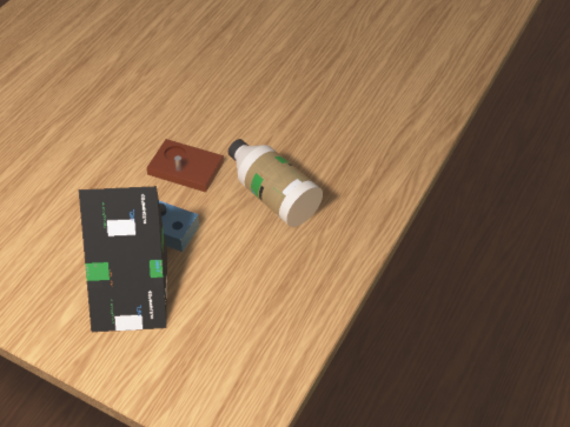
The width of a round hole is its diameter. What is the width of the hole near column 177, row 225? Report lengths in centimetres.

about 1.5 cm

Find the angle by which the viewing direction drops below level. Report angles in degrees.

about 49°

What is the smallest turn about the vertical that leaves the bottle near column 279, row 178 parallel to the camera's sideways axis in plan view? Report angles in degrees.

about 49°

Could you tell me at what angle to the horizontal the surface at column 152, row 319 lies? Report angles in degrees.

about 48°

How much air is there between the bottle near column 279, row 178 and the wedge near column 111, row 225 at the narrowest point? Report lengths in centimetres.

about 14.4 cm

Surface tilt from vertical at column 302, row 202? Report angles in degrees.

about 1°

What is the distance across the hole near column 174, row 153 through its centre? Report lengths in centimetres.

about 3.2 cm

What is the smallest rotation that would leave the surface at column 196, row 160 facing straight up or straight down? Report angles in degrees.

about 0°

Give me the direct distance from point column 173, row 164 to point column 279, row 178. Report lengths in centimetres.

about 17.7 cm

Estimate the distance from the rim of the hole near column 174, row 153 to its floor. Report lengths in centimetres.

about 0.6 cm

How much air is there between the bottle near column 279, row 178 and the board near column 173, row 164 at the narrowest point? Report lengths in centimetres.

about 1.5 cm

